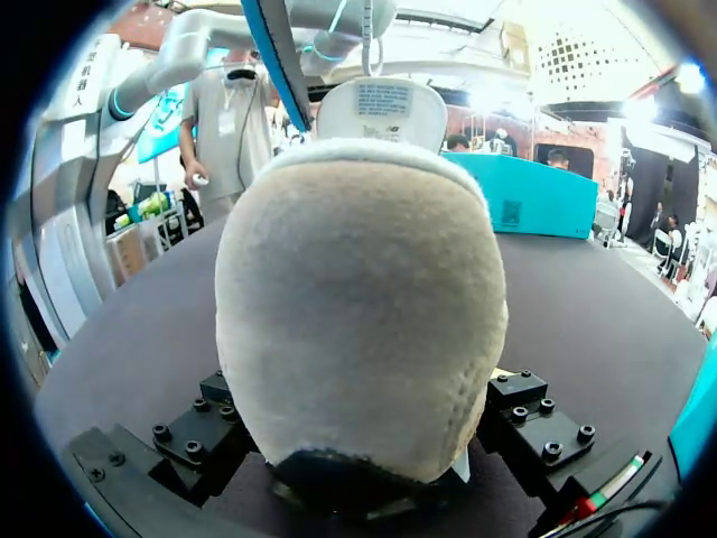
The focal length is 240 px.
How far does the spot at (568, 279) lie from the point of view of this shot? Approximately 229 millimeters
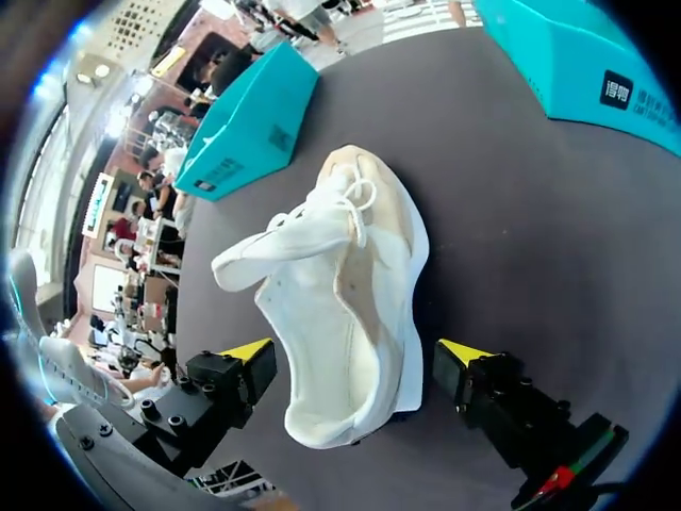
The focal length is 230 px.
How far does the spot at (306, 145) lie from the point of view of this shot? Approximately 350 millimeters
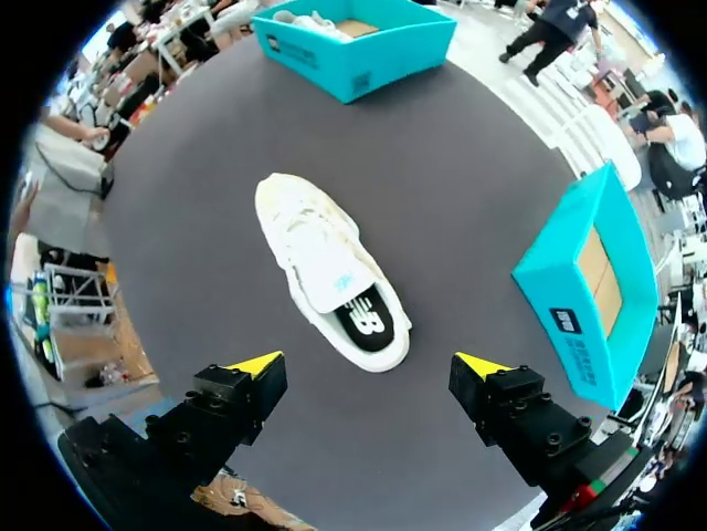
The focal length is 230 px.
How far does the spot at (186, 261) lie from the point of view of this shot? Approximately 313 millimeters
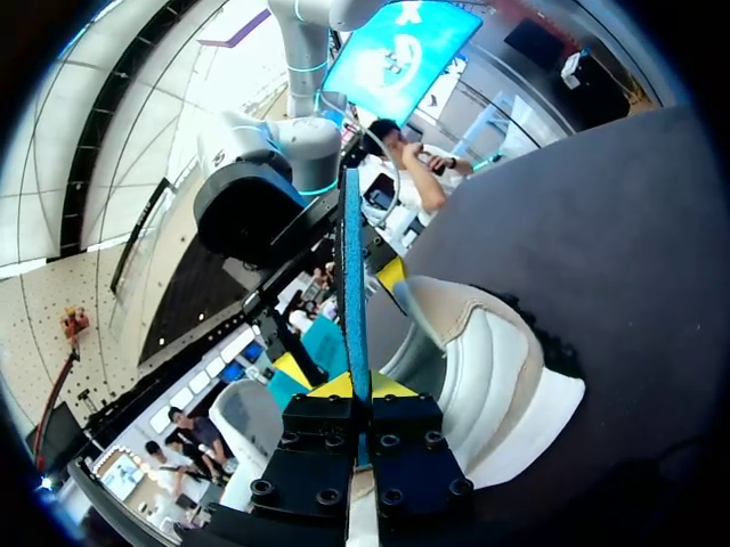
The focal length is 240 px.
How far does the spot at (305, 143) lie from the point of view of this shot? Approximately 277 millimeters
